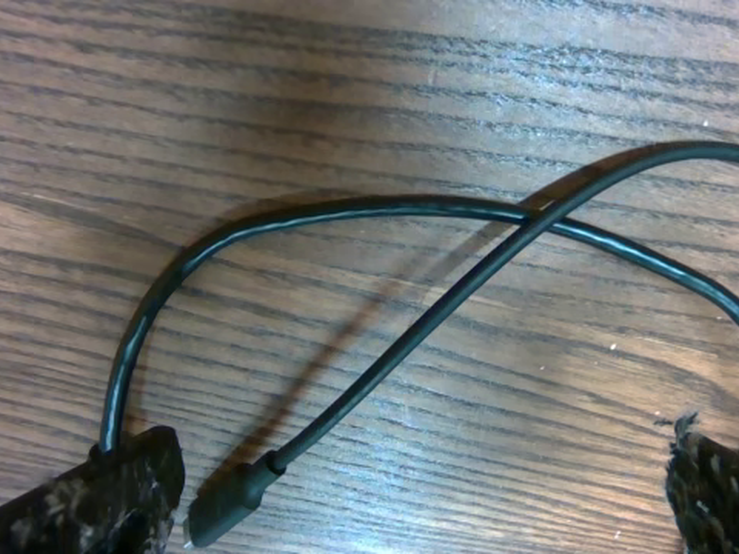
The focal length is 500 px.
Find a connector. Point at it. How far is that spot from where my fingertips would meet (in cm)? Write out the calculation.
Where the fingertips would meet: at (424, 455), depth ≈ 9.5 cm
Connector: at (224, 505), depth ≈ 13.0 cm
Forward = object depth − fingertip depth = 13.0 − 9.5 = 3.5 cm
Right of the fingertips ≈ -5.3 cm
Down from the fingertips ≈ 2.6 cm
Total distance = √(forward² + right² + down²) = √(3.5² + (-5.3)² + 2.6²) = 6.9 cm
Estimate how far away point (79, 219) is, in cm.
11.1
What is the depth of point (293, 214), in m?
0.113
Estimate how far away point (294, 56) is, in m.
0.104
